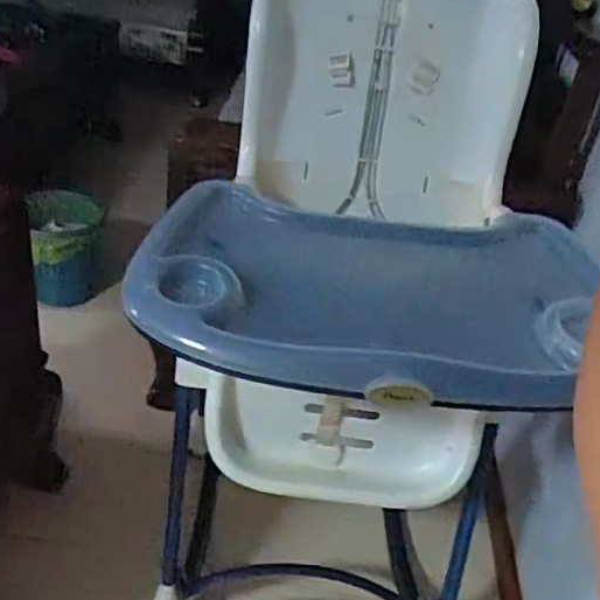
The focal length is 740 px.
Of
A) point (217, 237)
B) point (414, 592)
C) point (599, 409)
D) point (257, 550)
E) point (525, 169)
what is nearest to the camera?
point (599, 409)

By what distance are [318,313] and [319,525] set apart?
2.422 feet

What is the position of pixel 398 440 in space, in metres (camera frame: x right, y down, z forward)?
(0.147, 0.210, 1.100)

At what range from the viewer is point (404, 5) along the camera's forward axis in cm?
113.8

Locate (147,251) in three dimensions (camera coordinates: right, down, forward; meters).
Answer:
(-0.172, -0.054, 0.827)

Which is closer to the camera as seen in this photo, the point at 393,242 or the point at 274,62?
the point at 393,242

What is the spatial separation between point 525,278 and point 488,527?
53.1cm

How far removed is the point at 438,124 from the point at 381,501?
23.92 inches

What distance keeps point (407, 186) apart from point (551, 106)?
584 mm

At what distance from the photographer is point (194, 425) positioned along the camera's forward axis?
5.500 feet

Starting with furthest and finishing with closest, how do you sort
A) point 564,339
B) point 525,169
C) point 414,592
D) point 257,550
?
point 525,169, point 257,550, point 414,592, point 564,339

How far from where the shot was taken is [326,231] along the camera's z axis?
36.28 inches

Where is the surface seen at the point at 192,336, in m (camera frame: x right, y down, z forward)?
(-0.108, 0.037, 0.733)

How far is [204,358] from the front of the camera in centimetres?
72.7

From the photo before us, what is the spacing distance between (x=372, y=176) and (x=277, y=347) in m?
0.58

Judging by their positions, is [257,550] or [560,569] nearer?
[560,569]

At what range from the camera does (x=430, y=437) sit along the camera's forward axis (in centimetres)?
109.8

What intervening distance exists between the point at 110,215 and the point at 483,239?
5.093 feet

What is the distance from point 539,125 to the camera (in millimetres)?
1736

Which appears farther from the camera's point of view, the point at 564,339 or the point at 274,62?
the point at 274,62

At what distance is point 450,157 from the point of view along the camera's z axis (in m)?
1.28

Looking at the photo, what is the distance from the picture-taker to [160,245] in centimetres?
84.3

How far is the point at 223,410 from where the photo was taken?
105.9 cm
